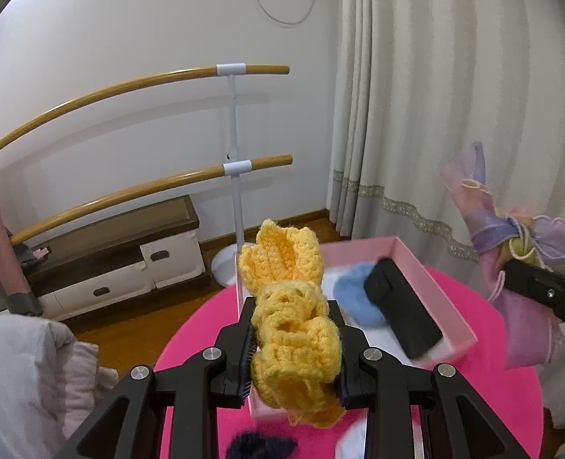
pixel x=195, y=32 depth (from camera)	1018 mm
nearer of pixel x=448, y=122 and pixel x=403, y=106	pixel x=448, y=122
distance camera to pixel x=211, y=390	64 mm
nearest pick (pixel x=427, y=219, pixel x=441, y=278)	pixel x=441, y=278
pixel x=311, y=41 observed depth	1356 mm
